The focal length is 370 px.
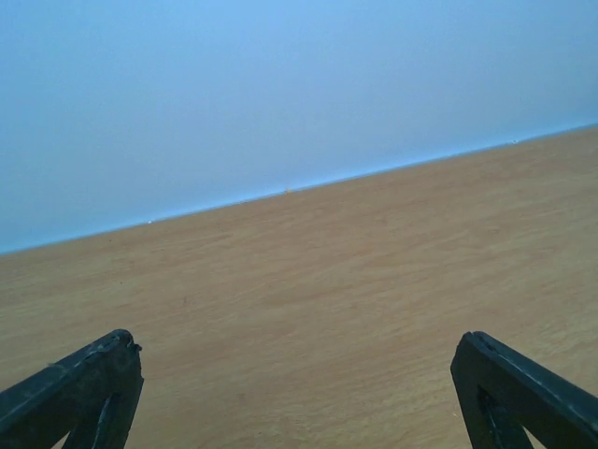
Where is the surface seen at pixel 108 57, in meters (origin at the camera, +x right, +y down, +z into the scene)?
(-0.203, -0.178, 0.392)

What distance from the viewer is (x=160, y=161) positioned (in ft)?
1.538

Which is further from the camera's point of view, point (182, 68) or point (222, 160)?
point (222, 160)

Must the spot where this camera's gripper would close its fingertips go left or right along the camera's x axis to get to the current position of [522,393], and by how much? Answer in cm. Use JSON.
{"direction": "right", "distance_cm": 4.1}

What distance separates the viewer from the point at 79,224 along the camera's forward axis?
48.1 centimetres

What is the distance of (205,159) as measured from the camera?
0.486 m

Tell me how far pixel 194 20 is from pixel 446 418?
17.49 inches

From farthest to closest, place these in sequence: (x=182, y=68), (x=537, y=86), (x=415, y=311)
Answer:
(x=537, y=86), (x=182, y=68), (x=415, y=311)

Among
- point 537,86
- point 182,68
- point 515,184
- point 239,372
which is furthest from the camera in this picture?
point 537,86

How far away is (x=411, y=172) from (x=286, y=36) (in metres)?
0.270

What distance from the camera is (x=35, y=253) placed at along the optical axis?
456 mm

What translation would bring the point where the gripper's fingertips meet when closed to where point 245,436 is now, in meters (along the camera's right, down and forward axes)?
(-0.037, 0.119, 0.163)

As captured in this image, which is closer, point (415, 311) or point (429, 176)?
point (415, 311)

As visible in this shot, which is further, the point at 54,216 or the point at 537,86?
the point at 537,86

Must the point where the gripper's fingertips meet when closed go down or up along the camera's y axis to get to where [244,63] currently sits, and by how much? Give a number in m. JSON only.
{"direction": "up", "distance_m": 0.224}

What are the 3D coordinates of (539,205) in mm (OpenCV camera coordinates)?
(313, -21, 466)

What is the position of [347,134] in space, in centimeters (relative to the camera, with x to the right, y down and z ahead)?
(7.4, -12.6, 52.9)

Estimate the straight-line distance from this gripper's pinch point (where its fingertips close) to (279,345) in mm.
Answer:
237

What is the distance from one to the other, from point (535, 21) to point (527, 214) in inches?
11.57

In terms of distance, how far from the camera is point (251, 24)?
417mm

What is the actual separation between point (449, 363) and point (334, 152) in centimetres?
33.5

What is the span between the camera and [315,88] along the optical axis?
1.572 ft

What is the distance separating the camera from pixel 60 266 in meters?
0.431

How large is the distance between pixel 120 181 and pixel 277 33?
0.881 ft

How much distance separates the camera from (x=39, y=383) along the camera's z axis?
6.4cm

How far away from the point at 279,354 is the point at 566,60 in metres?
0.634

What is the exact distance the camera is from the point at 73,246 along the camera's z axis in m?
0.464
